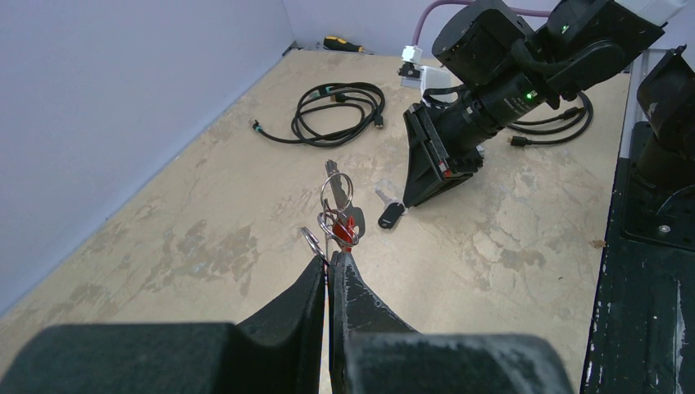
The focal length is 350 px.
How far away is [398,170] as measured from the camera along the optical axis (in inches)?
20.96

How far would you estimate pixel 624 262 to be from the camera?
0.37m

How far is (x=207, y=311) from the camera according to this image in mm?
444

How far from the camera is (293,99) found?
72.7 cm

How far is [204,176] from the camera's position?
24.57 inches

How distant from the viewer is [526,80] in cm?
32.8

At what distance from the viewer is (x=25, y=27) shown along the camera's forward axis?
1.590 feet

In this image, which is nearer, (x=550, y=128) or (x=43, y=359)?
(x=43, y=359)

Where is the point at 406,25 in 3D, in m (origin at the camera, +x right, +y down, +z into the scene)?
(0.114, -0.374, 0.754)

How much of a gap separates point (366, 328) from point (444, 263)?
1.185 feet

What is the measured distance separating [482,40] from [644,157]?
254mm

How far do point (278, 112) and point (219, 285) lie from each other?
0.38 m

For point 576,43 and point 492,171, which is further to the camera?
point 492,171

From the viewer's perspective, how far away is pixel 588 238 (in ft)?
1.31

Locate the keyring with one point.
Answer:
(335, 190)

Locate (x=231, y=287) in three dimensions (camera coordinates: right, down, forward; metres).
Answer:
(-0.159, 0.114, 0.459)

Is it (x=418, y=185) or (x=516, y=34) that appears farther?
(x=418, y=185)

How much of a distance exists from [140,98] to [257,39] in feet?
1.04
